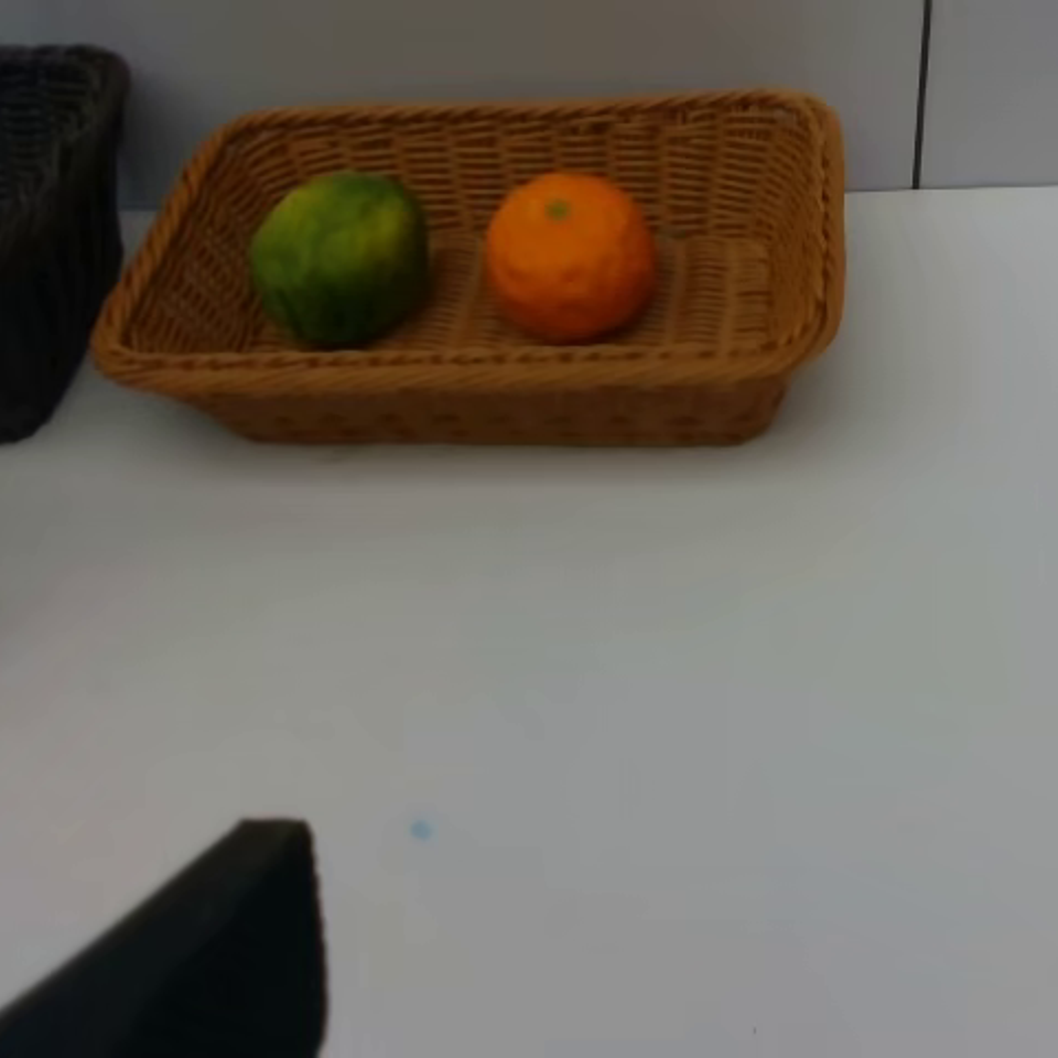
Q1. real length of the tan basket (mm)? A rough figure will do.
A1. 293mm.

